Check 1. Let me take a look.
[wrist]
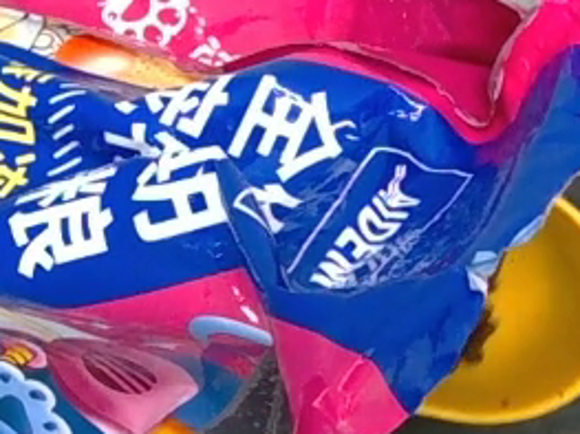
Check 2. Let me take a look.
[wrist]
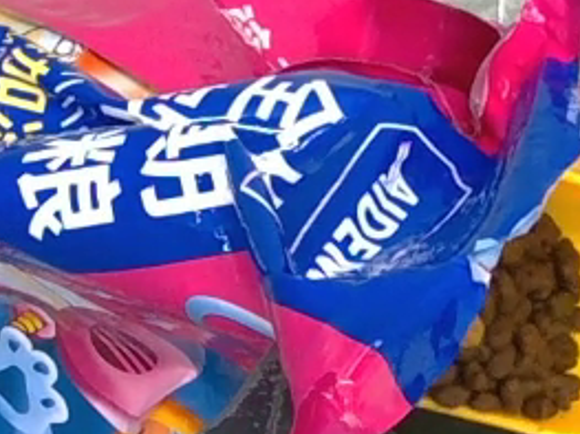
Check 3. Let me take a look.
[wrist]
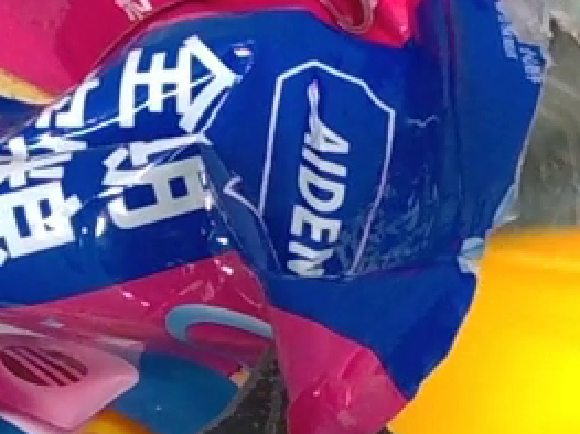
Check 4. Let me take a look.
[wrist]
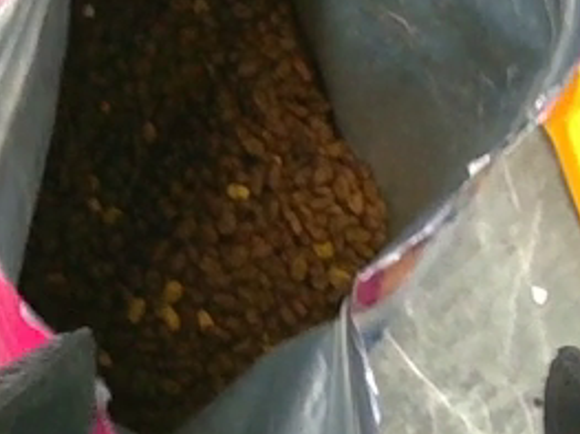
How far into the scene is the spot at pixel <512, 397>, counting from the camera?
524 mm
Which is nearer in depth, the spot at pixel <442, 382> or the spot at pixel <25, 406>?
the spot at pixel <25, 406>
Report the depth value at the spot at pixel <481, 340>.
528 mm
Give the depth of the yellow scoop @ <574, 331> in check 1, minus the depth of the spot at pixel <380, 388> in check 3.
105 mm
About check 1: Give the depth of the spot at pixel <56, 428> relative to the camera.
180 mm
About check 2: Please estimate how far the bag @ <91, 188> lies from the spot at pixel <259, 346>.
35 mm
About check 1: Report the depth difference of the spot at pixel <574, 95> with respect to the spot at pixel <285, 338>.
26 mm
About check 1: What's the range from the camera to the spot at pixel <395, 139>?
154 mm
